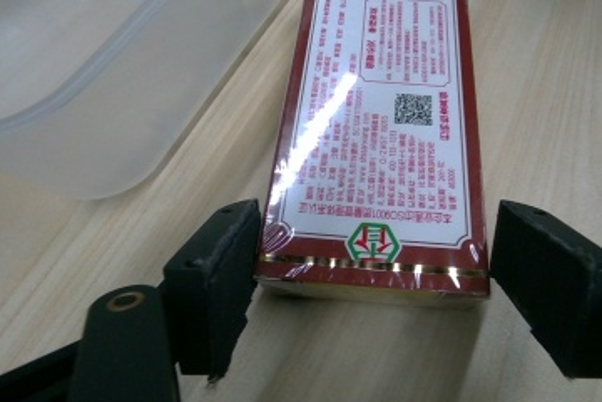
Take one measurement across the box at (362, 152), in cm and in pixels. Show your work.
True size ≈ 5.7 cm
Edge pixels: (276, 152), (479, 152)
Apparent size = 479 - 276 = 203 px
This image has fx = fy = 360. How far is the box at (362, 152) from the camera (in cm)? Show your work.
Distance from the camera = focal length × true size / apparent size = 360 × 5.7 / 203 = 10.1 cm
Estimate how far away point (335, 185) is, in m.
0.092
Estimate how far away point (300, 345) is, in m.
0.106
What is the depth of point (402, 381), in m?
0.103
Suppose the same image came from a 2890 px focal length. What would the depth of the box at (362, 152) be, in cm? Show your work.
Distance from the camera = focal length × true size / apparent size = 2890 × 5.7 / 203 = 81.1 cm
